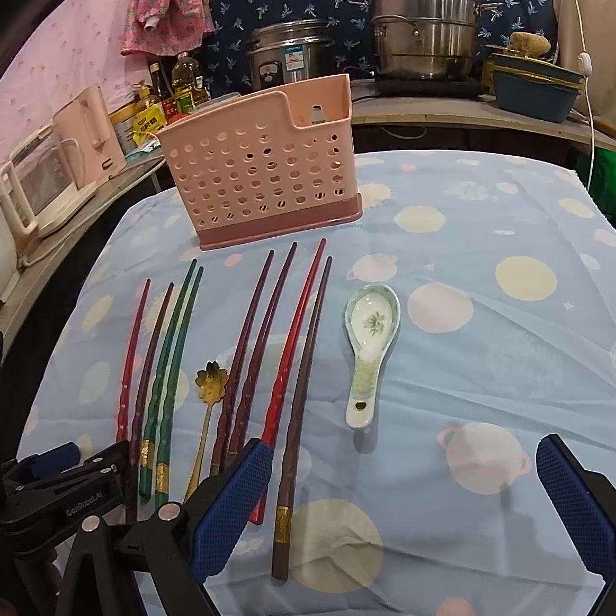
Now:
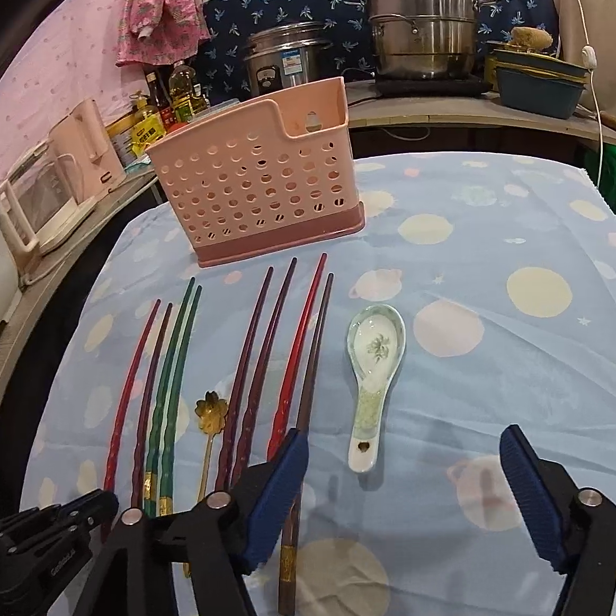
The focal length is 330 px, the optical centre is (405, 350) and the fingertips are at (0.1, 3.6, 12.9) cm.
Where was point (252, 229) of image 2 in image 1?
[255, 214]
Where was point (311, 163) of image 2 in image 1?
[314, 154]
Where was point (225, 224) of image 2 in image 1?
[229, 208]
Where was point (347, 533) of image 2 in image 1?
[342, 494]
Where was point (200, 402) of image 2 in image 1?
[201, 372]
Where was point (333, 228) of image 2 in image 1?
[332, 216]
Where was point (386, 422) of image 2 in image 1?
[380, 390]
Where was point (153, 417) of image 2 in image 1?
[152, 388]
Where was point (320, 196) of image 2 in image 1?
[322, 185]
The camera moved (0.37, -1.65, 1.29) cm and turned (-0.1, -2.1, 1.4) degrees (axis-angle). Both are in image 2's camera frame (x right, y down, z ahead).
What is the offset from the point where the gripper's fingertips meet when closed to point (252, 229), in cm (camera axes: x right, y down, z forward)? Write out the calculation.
In image 1: (255, 214)
Lens distortion: too large to triangulate
Depth: about 27.1 cm
Right of the camera: about -14.4 cm
Down from the camera: about -11.4 cm
Offset = (right, down, depth) - fingertips = (-14.4, -11.4, 27.1) - (0.1, 3.6, 12.9) = (-14.5, -15.0, 14.2) cm
Is that point where the fingertips would close? no
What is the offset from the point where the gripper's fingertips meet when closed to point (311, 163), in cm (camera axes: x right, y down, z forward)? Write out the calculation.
In image 1: (314, 154)
Lens distortion: too large to triangulate
Depth: about 23.8 cm
Right of the camera: about -8.0 cm
Down from the camera: about -15.8 cm
Offset = (right, down, depth) - fingertips = (-8.0, -15.8, 23.8) - (0.1, 3.6, 12.9) = (-8.1, -19.4, 10.9) cm
Is that point where the fingertips would close? no
